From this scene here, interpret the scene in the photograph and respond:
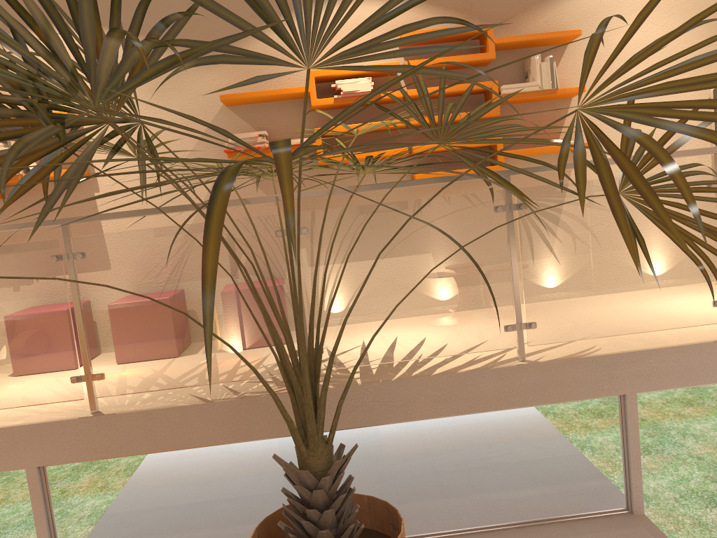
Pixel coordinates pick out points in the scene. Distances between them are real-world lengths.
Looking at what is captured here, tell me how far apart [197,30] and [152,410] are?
2530 millimetres

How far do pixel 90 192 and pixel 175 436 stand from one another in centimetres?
205

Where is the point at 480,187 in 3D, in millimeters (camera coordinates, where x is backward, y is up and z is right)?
(-4246, 558, 835)

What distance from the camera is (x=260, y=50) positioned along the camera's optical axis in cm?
409

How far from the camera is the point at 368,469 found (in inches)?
115

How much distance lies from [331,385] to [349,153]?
3.64 ft

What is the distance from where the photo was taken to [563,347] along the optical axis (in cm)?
310

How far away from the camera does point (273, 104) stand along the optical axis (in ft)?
13.5

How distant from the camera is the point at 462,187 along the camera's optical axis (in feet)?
13.9

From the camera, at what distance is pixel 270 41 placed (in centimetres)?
160

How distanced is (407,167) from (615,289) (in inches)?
81.4

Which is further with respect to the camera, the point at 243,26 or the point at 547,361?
the point at 547,361

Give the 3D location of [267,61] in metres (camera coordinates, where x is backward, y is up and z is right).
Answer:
(-1.62, 0.54, -0.24)

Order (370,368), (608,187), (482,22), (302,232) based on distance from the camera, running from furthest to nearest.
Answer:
(482,22)
(370,368)
(302,232)
(608,187)

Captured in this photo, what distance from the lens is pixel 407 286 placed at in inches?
112

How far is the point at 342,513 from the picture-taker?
2.26 meters

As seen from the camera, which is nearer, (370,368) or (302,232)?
(302,232)

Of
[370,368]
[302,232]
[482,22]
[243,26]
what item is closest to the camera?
[243,26]

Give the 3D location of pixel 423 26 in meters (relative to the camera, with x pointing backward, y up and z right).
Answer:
(-1.71, 0.67, 0.18)

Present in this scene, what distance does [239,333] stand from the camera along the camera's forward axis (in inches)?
111

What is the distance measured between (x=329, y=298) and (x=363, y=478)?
34.4 inches

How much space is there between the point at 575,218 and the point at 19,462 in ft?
9.05

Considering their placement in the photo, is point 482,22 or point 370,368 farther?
point 482,22
